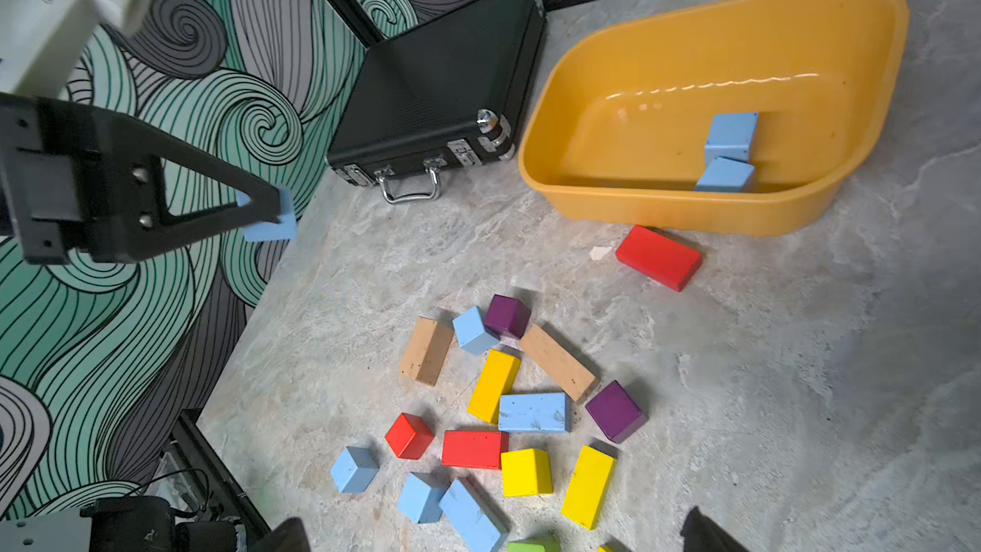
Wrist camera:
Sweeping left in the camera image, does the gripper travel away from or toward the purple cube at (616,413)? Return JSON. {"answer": "away from"}
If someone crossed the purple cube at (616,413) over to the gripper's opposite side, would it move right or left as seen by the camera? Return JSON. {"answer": "left"}
